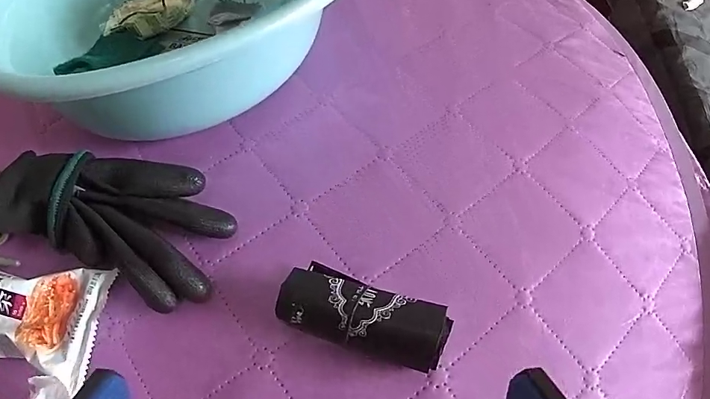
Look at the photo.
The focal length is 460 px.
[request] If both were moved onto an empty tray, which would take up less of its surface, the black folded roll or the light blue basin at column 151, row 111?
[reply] The black folded roll.
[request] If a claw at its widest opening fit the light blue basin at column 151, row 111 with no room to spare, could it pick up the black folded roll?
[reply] Yes.
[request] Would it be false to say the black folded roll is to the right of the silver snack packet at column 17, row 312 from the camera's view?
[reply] No.
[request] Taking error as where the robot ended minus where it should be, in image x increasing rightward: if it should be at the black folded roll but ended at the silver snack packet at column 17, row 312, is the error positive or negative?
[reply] Negative.
